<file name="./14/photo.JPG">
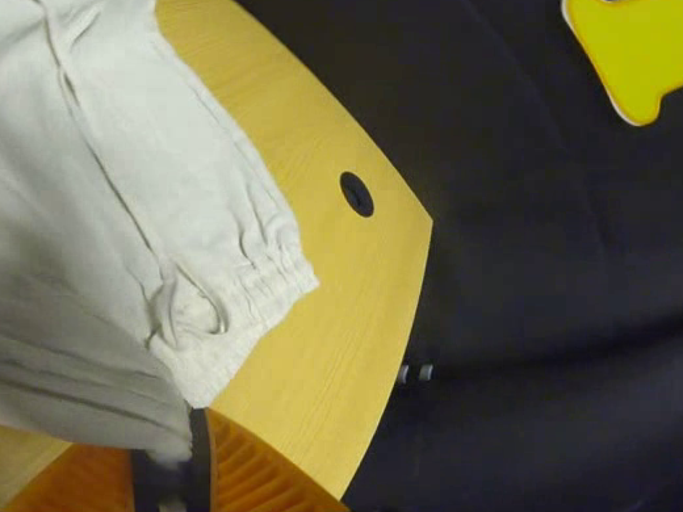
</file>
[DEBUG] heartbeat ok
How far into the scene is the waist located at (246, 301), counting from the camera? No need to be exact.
10 inches.

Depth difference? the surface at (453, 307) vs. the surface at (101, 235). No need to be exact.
18 inches.

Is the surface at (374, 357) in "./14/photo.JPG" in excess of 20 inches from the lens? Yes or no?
No.

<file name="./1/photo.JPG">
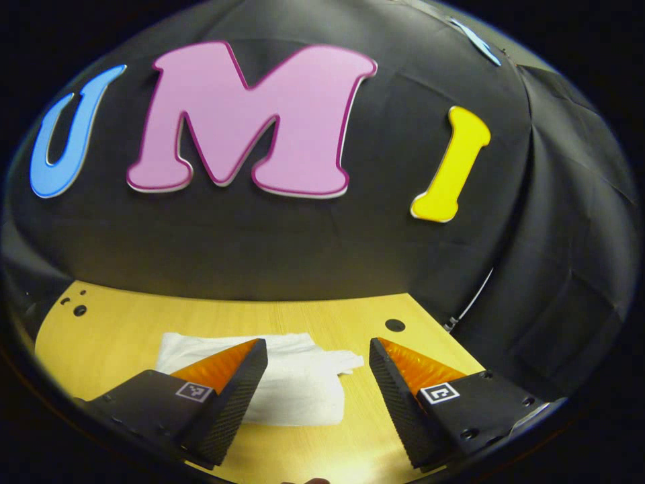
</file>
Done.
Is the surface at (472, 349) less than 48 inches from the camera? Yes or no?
Yes.

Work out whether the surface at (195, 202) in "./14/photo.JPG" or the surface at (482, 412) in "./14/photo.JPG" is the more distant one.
The surface at (482, 412) in "./14/photo.JPG".

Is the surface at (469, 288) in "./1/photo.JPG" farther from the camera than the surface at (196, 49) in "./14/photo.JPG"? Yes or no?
Yes.

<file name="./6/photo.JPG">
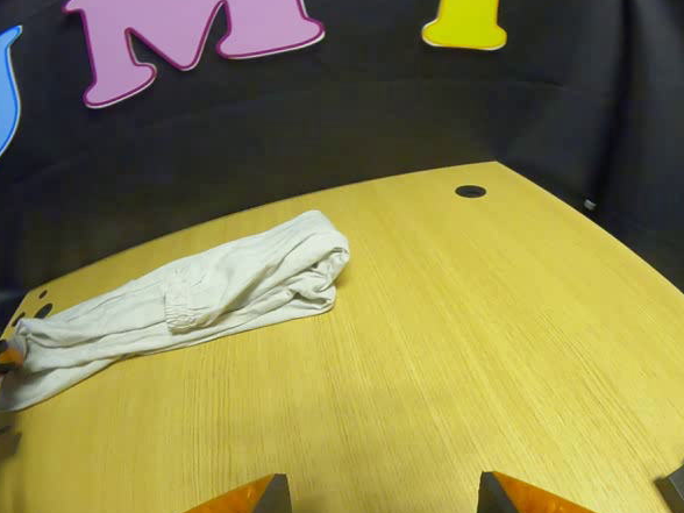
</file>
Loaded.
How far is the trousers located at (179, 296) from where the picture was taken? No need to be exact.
17 inches.

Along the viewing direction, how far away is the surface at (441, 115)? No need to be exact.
25 inches.

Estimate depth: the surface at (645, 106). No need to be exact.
21 inches.

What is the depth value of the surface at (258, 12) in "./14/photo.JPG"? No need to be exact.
17 inches.

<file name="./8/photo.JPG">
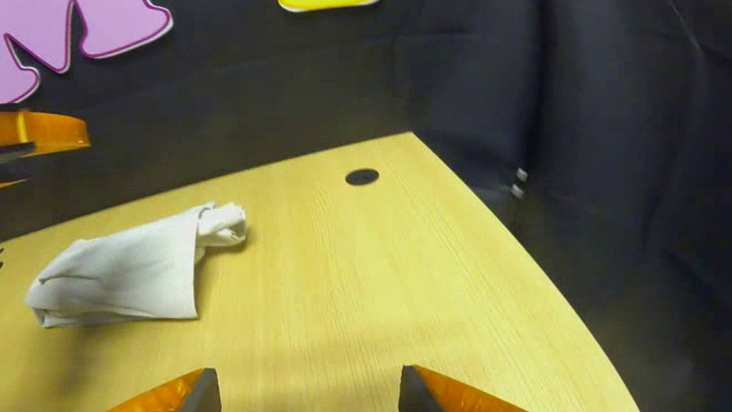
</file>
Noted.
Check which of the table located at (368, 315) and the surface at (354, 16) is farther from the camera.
The surface at (354, 16).

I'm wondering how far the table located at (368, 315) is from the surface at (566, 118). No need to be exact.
21 inches.

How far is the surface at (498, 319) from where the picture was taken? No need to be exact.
12 inches.

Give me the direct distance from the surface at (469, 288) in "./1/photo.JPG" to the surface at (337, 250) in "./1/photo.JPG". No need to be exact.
24 inches.

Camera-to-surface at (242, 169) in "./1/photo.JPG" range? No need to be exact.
11 inches.

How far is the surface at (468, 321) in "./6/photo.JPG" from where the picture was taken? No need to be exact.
14 inches.

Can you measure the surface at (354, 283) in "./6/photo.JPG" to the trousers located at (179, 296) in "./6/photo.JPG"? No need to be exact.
9 inches.

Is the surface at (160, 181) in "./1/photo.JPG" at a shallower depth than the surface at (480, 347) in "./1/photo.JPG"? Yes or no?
Yes.

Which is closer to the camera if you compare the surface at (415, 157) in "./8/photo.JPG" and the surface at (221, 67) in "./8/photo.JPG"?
The surface at (221, 67) in "./8/photo.JPG".

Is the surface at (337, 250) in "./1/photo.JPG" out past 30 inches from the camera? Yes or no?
No.

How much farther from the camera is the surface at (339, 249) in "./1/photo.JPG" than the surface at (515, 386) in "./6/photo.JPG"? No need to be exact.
6 inches.

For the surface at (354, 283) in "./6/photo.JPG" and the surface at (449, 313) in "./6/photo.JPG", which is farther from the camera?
The surface at (354, 283) in "./6/photo.JPG".

